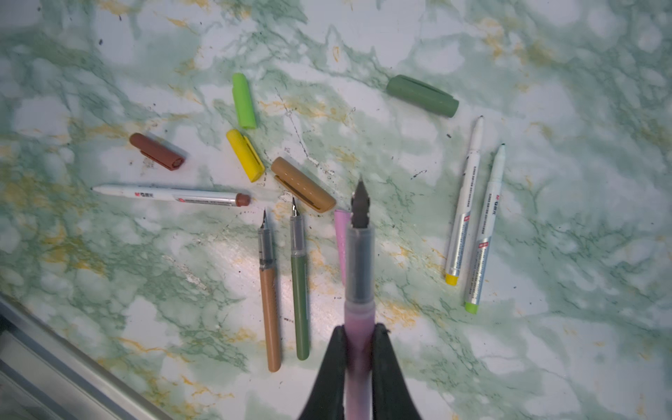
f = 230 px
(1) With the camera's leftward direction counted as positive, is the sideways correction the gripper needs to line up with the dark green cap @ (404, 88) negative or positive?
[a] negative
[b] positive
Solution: [a] negative
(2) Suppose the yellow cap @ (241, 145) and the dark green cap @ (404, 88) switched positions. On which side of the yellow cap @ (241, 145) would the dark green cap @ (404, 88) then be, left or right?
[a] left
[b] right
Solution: [a] left
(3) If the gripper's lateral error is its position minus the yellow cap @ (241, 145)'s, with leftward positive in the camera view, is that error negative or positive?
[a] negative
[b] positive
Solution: [a] negative
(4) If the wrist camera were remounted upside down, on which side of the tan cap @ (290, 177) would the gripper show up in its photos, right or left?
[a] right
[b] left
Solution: [b] left
